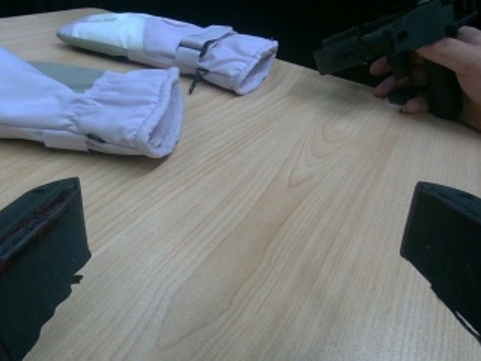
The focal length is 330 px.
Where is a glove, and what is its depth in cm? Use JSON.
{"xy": [227, 56], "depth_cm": 31.3}
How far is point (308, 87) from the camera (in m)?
0.357
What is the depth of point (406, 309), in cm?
14.7
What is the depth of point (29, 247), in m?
0.065
